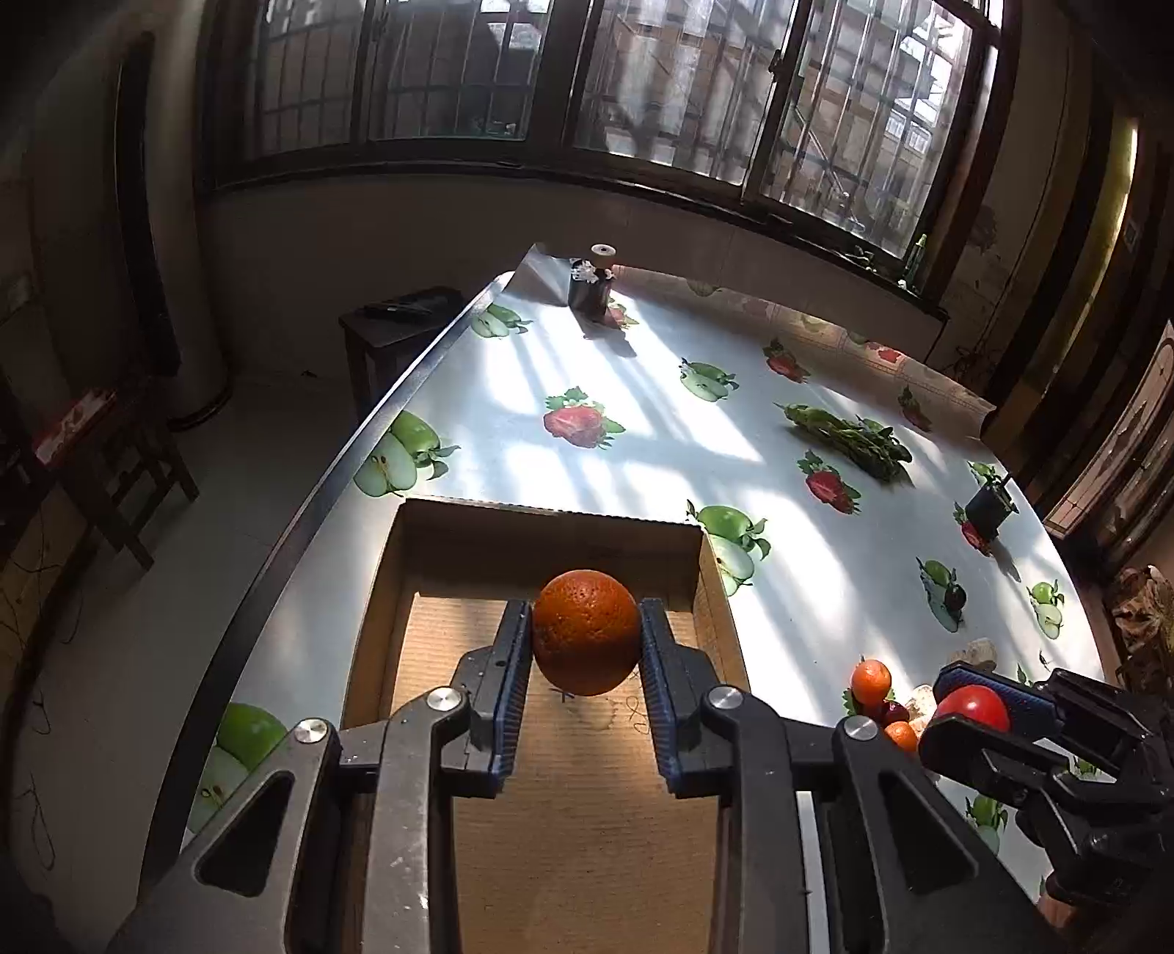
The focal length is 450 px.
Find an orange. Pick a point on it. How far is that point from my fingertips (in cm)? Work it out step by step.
Where the fingertips would meet: at (584, 611), depth ≈ 13.1 cm
Orange: at (585, 614), depth ≈ 10.7 cm
Ahead = object depth − fingertip depth = 10.7 − 13.1 = -2.4 cm
Right of the fingertips ≈ 0.0 cm
Down from the fingertips ≈ -0.5 cm
Total distance = √(ahead² + right² + down²) = √((-2.4)² + 0.0² + (-0.5)²) = 2.5 cm
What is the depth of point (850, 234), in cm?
105.4
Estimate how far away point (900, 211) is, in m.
0.974
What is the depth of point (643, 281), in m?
0.624
